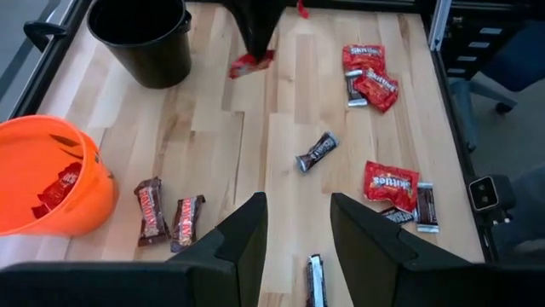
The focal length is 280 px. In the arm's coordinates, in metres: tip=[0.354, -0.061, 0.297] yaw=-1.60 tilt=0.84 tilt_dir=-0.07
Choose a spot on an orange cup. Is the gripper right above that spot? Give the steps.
Orange cup: at (44, 144)
Spot straight below the gripper: (274, 275)
Gap right in the picture: about -0.317 m
Gap up in the picture: about 0.157 m
Picture right, in the arm's axes = (cos(yaw), sin(yaw)) = (cos(-1.60), sin(-1.60)) = (-0.029, -1.000)
Picture up, in the arm's axes = (-sin(yaw), cos(yaw)) = (1.000, -0.029)
Move = gap right * picture right + gap up * picture up = -0.317 * (-0.029, -1.000) + 0.157 * (1.000, -0.029) = (0.166, 0.312) m
Goal = tip + move = (0.354, -0.061) + (0.166, 0.312) = (0.520, 0.251) m
Length of the move = sqrt(0.166^2 + 0.312^2) = 0.353 m
Lined up (within 0.02 m)? 0.353 >= 0.02, so no
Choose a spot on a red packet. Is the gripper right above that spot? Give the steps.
Red packet: at (390, 182)
Spot straight below the gripper: (274, 275)
Gap right in the picture: about 0.176 m
Gap up in the picture: about 0.128 m
Picture right, in the arm's axes = (cos(yaw), sin(yaw)) = (cos(-1.60), sin(-1.60)) = (-0.029, -1.000)
Picture up, in the arm's axes = (-sin(yaw), cos(yaw)) = (1.000, -0.029)
Move = gap right * picture right + gap up * picture up = 0.176 * (-0.029, -1.000) + 0.128 * (1.000, -0.029) = (0.123, -0.180) m
Goal = tip + move = (0.354, -0.061) + (0.123, -0.180) = (0.477, -0.241) m
Length of the move = sqrt(0.123^2 + (-0.180)^2) = 0.218 m
Lined up (within 0.02 m)? 0.218 >= 0.02, so no
